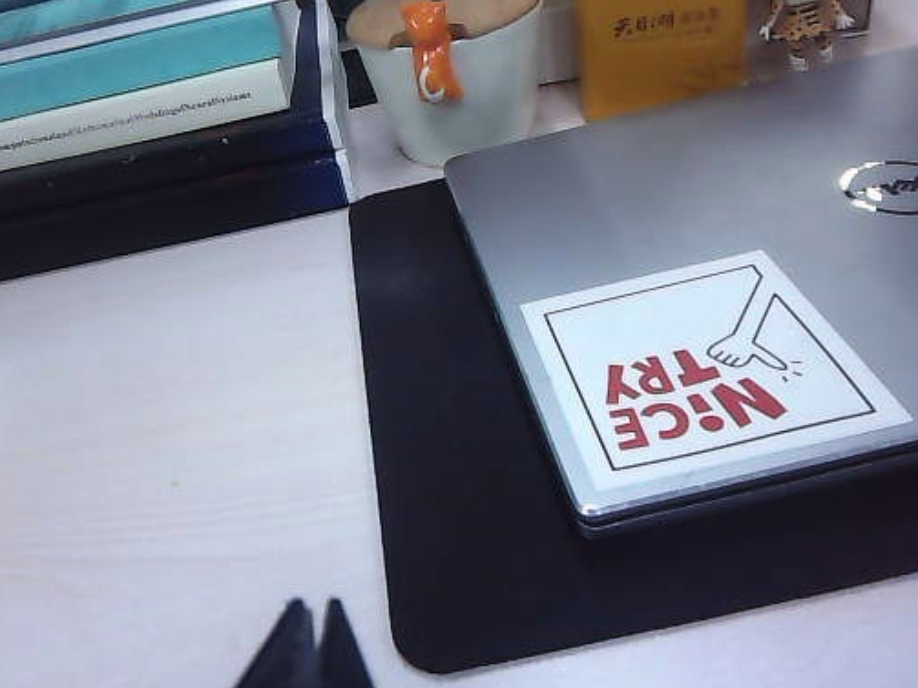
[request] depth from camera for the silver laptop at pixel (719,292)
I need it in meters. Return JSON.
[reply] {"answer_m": 0.289}
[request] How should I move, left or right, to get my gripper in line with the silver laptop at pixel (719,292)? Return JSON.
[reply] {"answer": "right"}
